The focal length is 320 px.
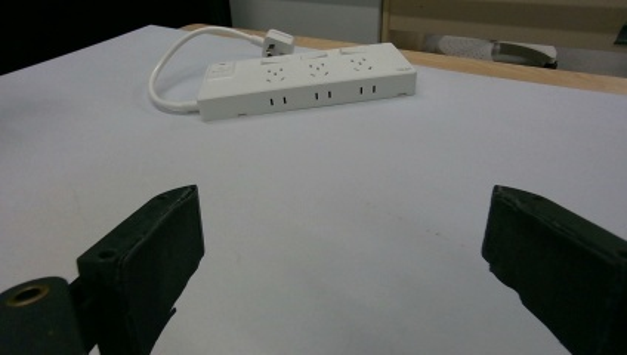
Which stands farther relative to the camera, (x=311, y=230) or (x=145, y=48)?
(x=145, y=48)

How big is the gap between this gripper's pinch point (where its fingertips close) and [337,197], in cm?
10.7

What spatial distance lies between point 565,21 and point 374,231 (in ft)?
4.41

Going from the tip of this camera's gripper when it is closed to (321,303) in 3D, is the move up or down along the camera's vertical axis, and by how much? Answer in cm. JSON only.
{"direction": "down", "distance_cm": 5.7}

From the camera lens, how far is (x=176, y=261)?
0.08 metres

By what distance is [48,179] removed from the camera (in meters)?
0.26

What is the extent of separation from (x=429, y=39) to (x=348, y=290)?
2.00 meters

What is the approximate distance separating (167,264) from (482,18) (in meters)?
1.47

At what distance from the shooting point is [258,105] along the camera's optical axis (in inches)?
12.23

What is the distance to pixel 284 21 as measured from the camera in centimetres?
165.8

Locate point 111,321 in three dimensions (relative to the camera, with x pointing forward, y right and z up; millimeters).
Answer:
(61, -38, -28)

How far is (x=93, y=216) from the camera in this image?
0.22m

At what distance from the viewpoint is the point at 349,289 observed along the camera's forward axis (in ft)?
0.55

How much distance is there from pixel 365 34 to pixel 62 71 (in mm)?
1284

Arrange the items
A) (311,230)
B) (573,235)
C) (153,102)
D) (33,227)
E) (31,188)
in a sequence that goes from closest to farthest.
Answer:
(573,235) < (311,230) < (33,227) < (31,188) < (153,102)

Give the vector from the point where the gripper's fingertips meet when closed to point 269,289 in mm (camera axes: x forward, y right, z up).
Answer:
(58, -32, -53)

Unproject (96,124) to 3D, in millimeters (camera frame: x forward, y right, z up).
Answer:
(329, -222, 54)

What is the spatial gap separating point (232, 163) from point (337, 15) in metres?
1.45

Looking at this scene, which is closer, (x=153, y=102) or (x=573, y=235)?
(x=573, y=235)

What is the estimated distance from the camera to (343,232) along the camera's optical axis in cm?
19.5

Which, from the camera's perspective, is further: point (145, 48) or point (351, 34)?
point (351, 34)

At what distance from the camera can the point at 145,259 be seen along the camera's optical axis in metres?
0.07

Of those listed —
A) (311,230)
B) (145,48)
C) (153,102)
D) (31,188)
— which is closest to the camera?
(311,230)

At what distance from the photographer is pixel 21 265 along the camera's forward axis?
0.20 metres

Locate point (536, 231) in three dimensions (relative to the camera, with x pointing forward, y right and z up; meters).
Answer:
(0.075, 0.052, -0.013)

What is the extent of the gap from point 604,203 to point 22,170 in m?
0.44

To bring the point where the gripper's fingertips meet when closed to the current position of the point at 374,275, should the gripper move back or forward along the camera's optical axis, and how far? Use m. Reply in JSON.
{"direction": "forward", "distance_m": 0.059}
